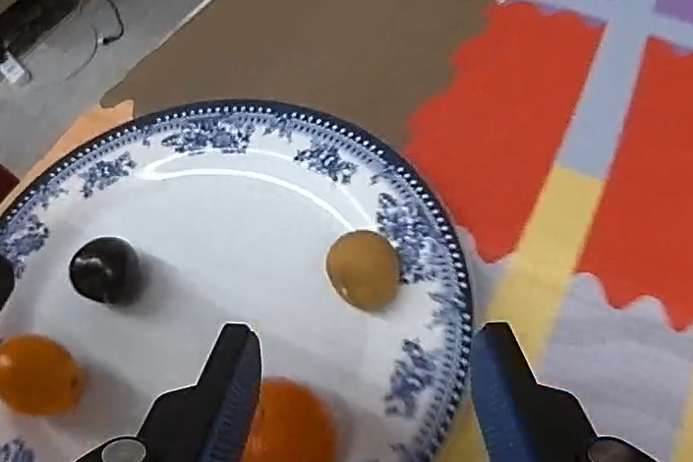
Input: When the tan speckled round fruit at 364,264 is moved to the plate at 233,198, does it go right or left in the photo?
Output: left
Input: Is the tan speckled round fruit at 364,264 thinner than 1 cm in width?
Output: no
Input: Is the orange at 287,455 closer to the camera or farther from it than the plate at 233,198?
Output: closer
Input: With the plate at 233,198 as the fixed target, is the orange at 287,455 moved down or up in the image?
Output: up
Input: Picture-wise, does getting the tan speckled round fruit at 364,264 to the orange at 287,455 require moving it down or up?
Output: down
